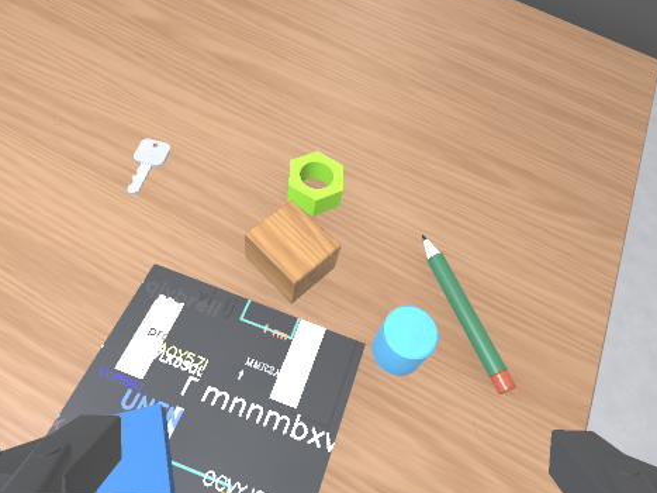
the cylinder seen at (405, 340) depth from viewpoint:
29 centimeters
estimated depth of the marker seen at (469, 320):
32 centimeters
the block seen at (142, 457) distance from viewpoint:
24 centimeters
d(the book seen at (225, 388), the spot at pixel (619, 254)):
31 centimeters
